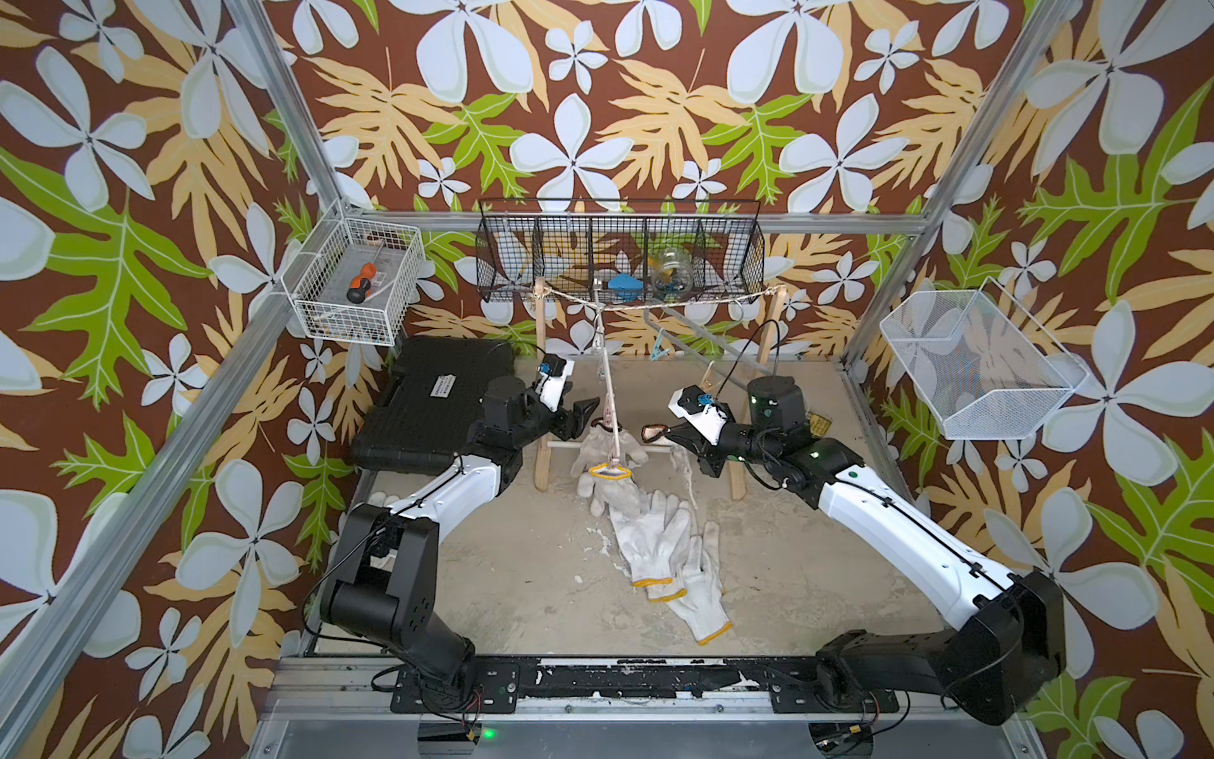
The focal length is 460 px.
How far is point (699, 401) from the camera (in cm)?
64.4
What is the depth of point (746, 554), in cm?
90.8
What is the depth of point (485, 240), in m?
0.96
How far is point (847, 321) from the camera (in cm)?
118.5
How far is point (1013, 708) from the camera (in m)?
0.42
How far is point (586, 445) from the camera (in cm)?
91.1
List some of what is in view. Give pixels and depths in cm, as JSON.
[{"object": "orange black screwdriver", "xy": [361, 286], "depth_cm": 81.2}, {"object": "blue object in basket", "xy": [623, 286], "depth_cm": 95.9}, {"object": "clear glass jar", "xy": [674, 277], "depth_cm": 99.5}, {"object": "white wire basket", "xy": [356, 278], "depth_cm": 81.5}, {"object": "white mesh basket", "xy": [984, 367], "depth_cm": 82.7}, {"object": "black wire basket", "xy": [594, 249], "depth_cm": 99.3}]
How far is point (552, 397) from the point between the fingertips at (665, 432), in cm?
19.6
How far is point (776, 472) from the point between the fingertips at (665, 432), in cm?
21.9
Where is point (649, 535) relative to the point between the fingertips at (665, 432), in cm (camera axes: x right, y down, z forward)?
-1.3, 20.9, 13.8
